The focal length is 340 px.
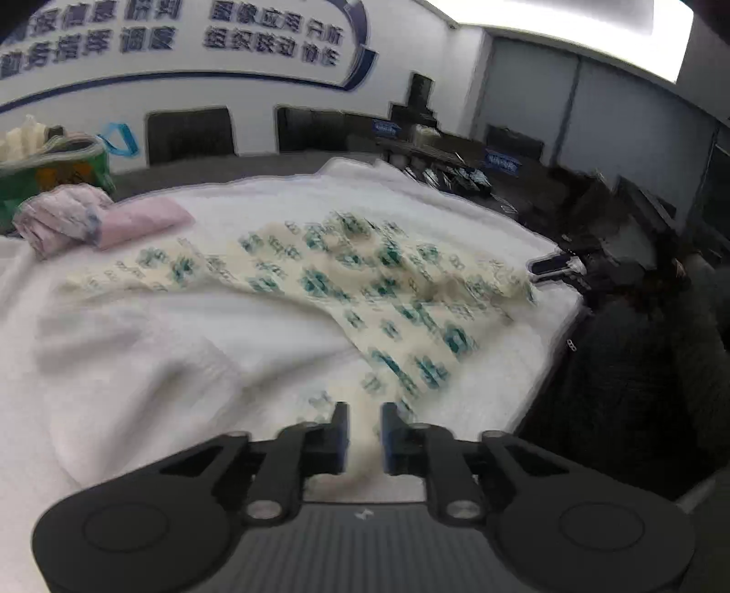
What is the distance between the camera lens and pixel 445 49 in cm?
307.3

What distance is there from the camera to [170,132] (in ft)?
3.786

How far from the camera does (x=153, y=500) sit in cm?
5.2

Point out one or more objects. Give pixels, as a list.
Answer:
- green bag (69,169)
- white padded cover (160,365)

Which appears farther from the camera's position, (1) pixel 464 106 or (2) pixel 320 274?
(1) pixel 464 106

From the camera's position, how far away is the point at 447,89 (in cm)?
338.8

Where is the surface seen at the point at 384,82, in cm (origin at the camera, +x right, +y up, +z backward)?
(16.5, 260.5, -289.6)

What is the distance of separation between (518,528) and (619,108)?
4370 millimetres

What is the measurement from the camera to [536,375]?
29.5 centimetres

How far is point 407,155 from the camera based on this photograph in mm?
861

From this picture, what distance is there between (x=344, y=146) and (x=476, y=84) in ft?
9.855

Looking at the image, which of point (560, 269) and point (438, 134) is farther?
point (438, 134)

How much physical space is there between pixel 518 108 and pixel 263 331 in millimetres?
4437

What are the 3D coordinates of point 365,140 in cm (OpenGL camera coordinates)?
(-3.6, 162.5, -260.7)

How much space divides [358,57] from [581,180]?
287.7 centimetres

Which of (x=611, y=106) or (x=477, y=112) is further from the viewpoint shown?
(x=477, y=112)

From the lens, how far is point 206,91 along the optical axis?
1.863 m

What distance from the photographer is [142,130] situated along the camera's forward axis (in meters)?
1.692
